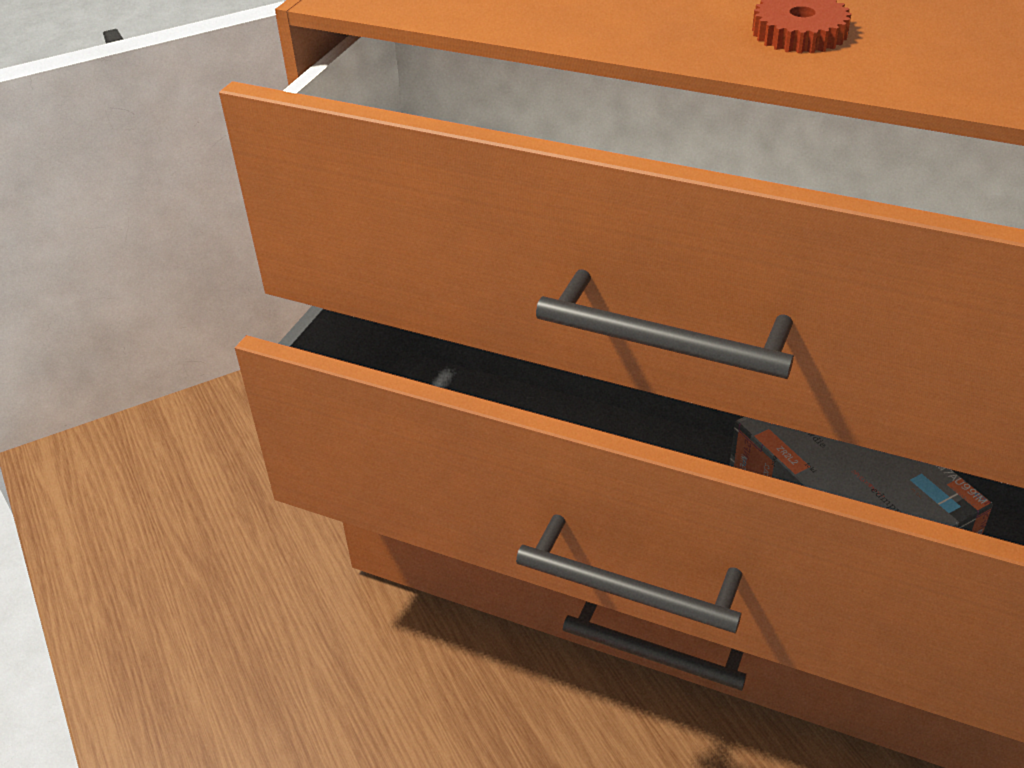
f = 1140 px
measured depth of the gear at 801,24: 0.56 meters
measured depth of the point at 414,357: 0.82 meters
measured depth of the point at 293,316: 1.04 meters
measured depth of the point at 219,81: 0.88 meters
